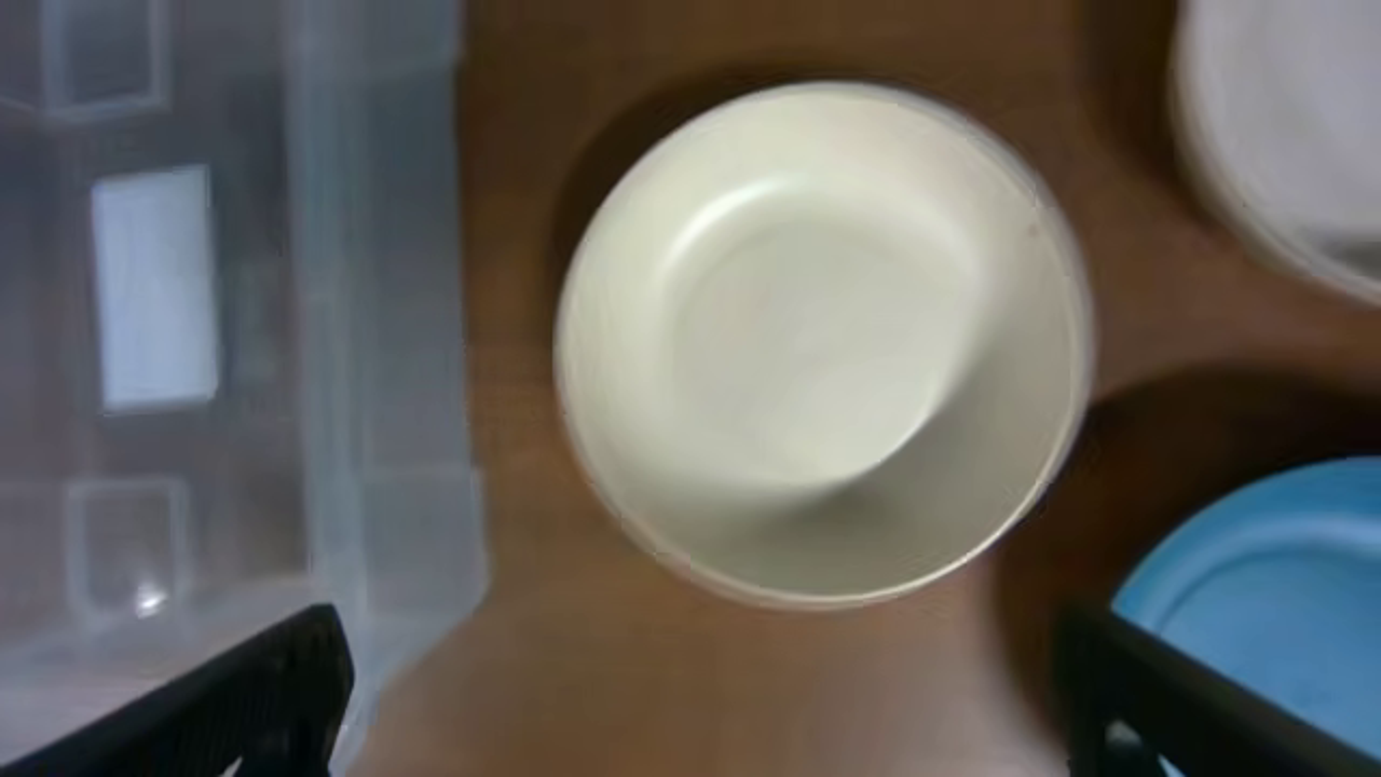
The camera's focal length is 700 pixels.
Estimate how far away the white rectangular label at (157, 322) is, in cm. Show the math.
True size ≈ 12.8 cm
Edges: (149, 173), (162, 406)
Size in the image = √((162 − 149)² + (406 − 173)²) = 233 px
Distance from the camera = focal length × true size / size in the image = 700 × 12.8 / 233 = 38.5 cm
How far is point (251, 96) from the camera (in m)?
0.372
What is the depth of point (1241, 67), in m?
0.294
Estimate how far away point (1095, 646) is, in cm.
8.0
